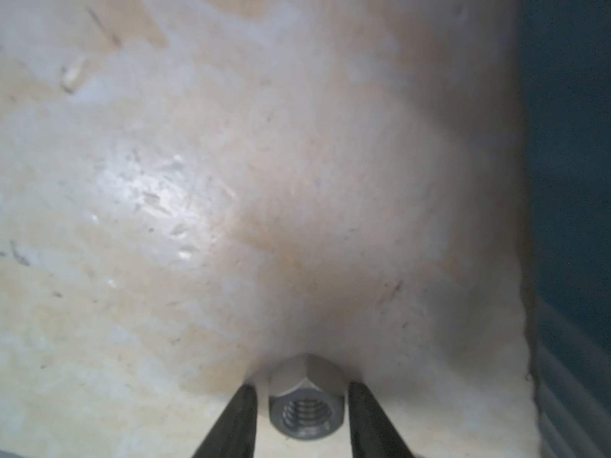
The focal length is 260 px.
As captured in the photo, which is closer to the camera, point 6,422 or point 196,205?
point 196,205

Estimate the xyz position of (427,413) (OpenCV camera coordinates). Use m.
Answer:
(0.048, 0.068, 0.098)

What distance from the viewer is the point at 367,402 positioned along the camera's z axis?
0.078 meters

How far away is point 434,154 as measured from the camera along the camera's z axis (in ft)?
0.206

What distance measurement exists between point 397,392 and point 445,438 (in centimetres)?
3.7

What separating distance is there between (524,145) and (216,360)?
0.345 feet

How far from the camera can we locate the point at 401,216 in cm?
6.9

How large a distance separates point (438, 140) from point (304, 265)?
0.147ft

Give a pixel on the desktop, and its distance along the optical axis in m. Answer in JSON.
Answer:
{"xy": [200, 218], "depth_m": 0.068}

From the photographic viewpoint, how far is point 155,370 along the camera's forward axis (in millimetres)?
87

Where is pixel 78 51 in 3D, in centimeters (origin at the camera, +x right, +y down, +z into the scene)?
(-4.7, -3.4, 5.4)

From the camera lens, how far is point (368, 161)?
0.063 m

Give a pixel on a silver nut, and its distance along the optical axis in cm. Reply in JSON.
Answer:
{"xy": [302, 412], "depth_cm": 8.7}

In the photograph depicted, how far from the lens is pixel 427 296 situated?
0.078 m

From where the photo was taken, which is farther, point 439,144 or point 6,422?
point 6,422

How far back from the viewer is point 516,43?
0.055 m

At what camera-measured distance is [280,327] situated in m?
0.081
